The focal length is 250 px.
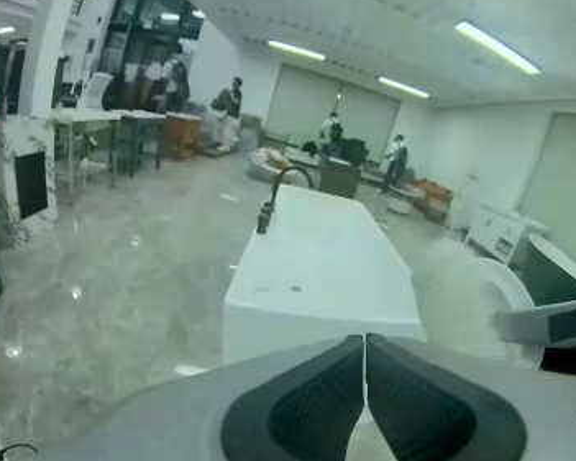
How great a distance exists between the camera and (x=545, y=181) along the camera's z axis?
2.31 metres

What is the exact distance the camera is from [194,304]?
4.711ft

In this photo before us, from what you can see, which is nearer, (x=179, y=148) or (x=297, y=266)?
(x=297, y=266)

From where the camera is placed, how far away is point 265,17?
3.79 m

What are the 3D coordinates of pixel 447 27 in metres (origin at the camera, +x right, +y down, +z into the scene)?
(1.847, -2.612, 2.117)

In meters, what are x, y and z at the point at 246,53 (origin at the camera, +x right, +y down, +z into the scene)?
(-1.273, -4.499, 5.698)

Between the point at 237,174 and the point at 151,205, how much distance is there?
193.9 centimetres

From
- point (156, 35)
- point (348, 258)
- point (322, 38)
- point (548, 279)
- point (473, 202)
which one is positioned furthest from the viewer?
point (156, 35)

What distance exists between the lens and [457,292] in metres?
0.18

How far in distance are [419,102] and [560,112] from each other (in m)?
3.81

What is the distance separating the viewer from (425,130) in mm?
5572

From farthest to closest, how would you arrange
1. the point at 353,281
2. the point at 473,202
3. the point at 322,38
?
the point at 322,38
the point at 473,202
the point at 353,281

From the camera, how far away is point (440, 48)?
2.70 m

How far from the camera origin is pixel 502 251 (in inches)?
99.15

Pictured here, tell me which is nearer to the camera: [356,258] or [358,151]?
[356,258]

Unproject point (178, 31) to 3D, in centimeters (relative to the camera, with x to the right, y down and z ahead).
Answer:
(-338.4, -535.7, 581.4)

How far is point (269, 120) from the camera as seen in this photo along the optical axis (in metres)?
6.27

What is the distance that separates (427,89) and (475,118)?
140.7cm

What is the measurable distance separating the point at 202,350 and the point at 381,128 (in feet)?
20.89

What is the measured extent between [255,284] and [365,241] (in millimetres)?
716

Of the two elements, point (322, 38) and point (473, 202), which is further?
point (322, 38)

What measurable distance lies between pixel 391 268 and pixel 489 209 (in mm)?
3139

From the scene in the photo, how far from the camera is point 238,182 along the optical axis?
3812mm
